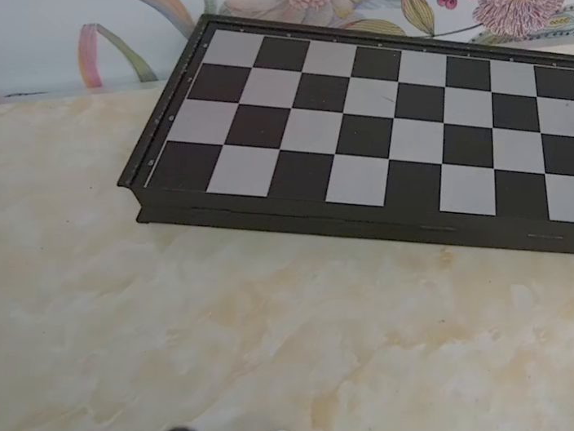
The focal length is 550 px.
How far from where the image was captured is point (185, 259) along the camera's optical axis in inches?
15.30

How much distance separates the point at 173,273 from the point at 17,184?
0.13 meters

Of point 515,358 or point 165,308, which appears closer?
point 515,358

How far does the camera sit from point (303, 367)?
0.34m

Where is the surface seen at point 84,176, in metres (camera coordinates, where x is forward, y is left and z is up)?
(0.436, 0.126, 0.028)

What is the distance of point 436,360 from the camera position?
12.85 inches

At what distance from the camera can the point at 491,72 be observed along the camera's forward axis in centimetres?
39.7

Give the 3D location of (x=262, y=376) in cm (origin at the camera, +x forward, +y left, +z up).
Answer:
(34.0, 0.8, -8.3)

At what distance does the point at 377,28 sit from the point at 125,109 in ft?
0.68

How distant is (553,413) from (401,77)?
24.0 cm

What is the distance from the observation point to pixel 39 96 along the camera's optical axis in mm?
517

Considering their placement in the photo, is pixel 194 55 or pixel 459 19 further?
pixel 459 19

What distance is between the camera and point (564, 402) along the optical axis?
29.9 centimetres

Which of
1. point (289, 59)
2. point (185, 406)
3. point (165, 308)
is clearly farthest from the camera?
point (289, 59)

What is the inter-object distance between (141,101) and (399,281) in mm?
242

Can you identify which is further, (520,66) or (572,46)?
(572,46)

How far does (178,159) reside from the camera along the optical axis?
0.39 meters

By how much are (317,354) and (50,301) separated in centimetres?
15.7

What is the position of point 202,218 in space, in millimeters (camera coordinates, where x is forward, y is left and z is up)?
(390, 47, 0)

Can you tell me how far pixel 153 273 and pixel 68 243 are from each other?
0.188 feet

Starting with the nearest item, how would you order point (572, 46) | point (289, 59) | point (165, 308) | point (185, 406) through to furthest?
point (185, 406), point (165, 308), point (289, 59), point (572, 46)

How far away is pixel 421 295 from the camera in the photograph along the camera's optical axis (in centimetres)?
34.9

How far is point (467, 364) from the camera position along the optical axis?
321mm
